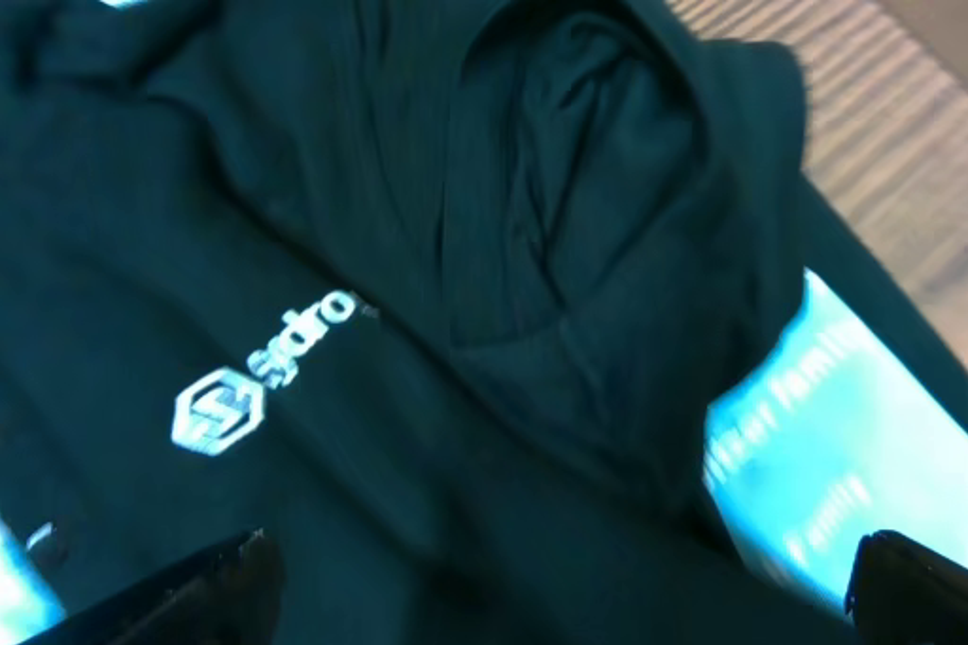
Query: Which way should I jog the tool to line it up with the small white logo at <220, 405>, left or right?
Result: Left.
Query: How far is it, along the gripper's heading, from the fingertips to the small white logo at <220, 405>, in centimetres? A rough figure will do. Don't use digits.
Result: Eight centimetres.
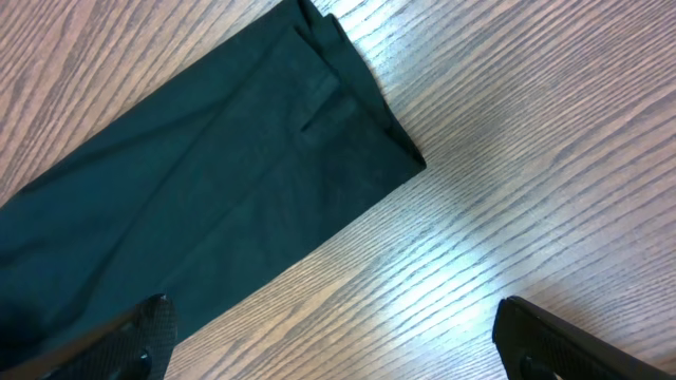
Query: Which way should I jog the tool to line it up with the dark fabric at <264, 148>, left or right?
Result: Left.
Query: How far is it, along the gripper's heading, from the fingertips to the dark fabric at <264, 148>, in centimetres? A rough figure will do. Don't use digits.
Result: Seventeen centimetres.
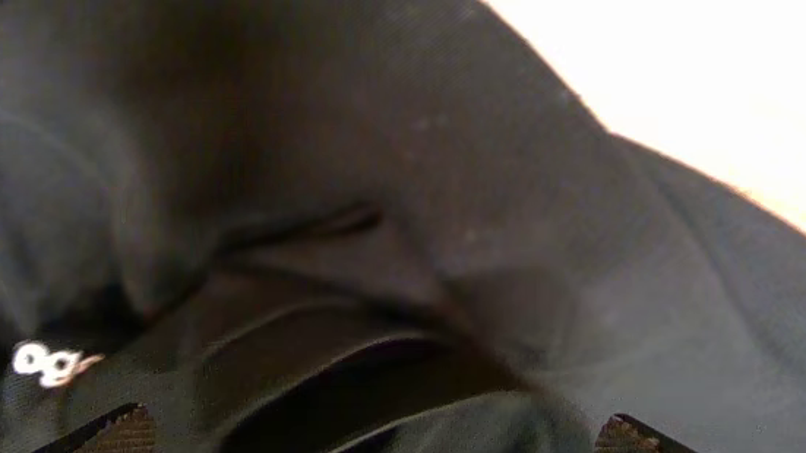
Query: Which way should I jog the tool to line it up with the black cloth at <145, 130>, left or right?
Result: Left.
Query: How far is it, along the gripper's heading, from the fingertips to the black cloth at <145, 130>, in centimetres? A rough figure will do. Don't use digits.
Result: Six centimetres.
